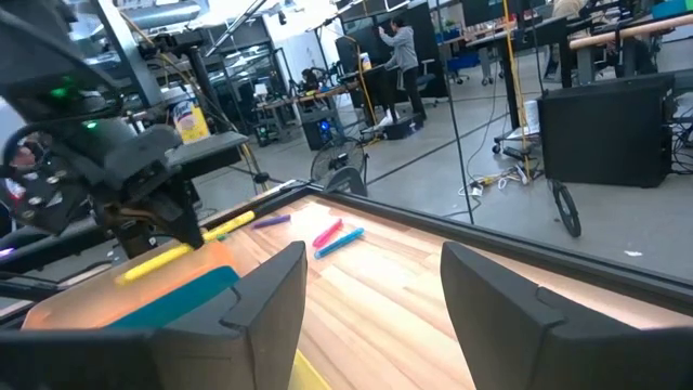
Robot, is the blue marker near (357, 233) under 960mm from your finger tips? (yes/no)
yes

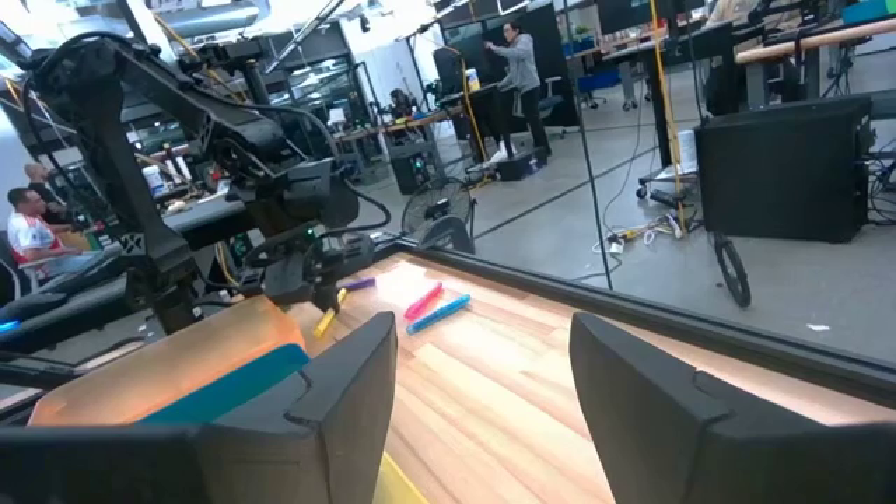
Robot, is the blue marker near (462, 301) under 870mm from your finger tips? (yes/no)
yes

